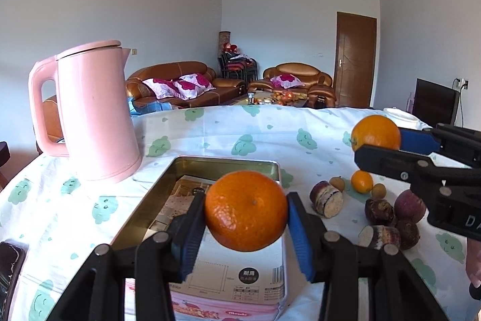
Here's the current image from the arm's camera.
Input: From the camera's view, can you rule out the pink kettle being to the right of the mandarin at 245,207?
a) no b) yes
Output: b) yes
Input: If someone named the wrong side of the pink kettle for the mandarin at 245,207 from the camera's view, which side would a correction say: left or right?
a) right b) left
Output: a) right
Input: With view-space z negative in front of the camera, would the mandarin at 245,207 or the pink kettle have a z of smaller magnitude? Pick the mandarin at 245,207 or the pink kettle.
a) the mandarin b) the pink kettle
Output: a) the mandarin
Input: Subtracting the camera distance of the pink kettle from that of the mandarin at 245,207, is the result positive or negative?
a) positive b) negative
Output: b) negative
